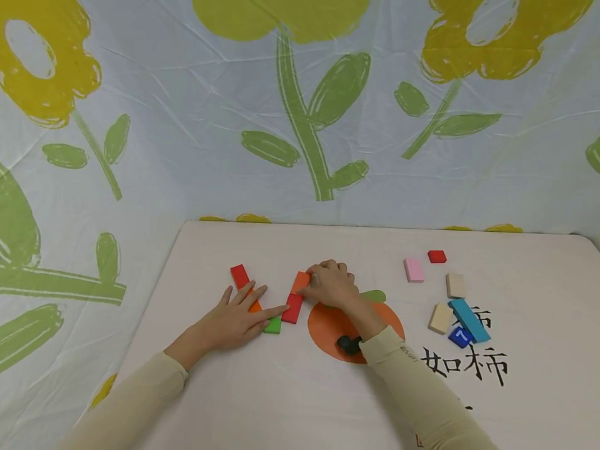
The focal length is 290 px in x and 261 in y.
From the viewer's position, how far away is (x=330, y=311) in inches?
23.44

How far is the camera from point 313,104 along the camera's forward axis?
1.589 ft

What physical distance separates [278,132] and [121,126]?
26.2 centimetres

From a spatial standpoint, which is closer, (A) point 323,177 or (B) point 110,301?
(B) point 110,301

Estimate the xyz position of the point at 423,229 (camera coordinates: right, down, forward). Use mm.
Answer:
(309, 12, 741)

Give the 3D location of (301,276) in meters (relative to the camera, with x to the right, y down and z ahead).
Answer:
(0.003, 0.125, 0.639)

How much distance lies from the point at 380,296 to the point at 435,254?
0.18 meters

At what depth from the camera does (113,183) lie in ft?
1.57

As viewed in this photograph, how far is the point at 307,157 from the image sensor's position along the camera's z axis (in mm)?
573

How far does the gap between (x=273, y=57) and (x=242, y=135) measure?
0.15 meters

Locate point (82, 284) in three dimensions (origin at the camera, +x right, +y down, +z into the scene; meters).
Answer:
(-0.320, 0.097, 0.421)

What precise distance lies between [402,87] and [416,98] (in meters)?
0.03

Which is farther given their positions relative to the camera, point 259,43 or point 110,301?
point 110,301

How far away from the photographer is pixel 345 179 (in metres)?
0.61

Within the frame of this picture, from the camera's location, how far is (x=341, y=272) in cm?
58.6

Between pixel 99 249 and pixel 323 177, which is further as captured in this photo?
pixel 323 177

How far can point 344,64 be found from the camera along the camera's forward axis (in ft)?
1.40

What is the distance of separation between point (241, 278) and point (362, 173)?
13.97 inches

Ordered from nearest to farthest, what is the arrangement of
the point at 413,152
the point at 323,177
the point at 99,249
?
the point at 99,249 < the point at 413,152 < the point at 323,177

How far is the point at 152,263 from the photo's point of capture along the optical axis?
616 mm

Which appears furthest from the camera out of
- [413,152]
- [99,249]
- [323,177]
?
[323,177]

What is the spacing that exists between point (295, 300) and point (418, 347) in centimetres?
24.7

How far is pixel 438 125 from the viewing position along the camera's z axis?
500 millimetres
